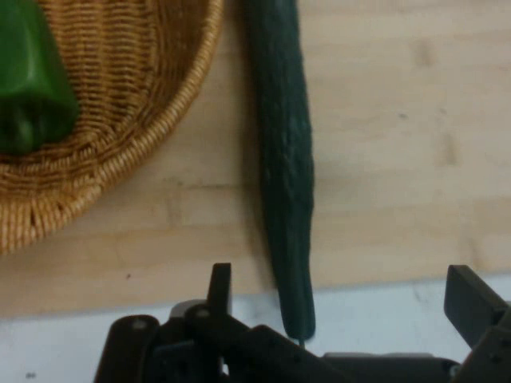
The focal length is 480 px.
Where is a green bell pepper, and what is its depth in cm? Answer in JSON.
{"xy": [40, 109], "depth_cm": 27.7}
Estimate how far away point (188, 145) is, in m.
0.323
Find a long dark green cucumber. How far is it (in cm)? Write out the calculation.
Position in the image: (272, 19)
Edges: (261, 171), (313, 166)
Apparent size = sqrt((313 - 261)**2 + (171 - 166)**2) = 52 px
Actual size ~ 3.2 cm
Depth = focal length * actual size / apparent size = 480 * 3.2 / 52 = 29.5 cm
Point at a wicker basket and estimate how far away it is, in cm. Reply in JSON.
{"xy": [137, 55], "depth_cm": 33.4}
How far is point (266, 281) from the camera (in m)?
0.303
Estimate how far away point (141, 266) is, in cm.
30.2
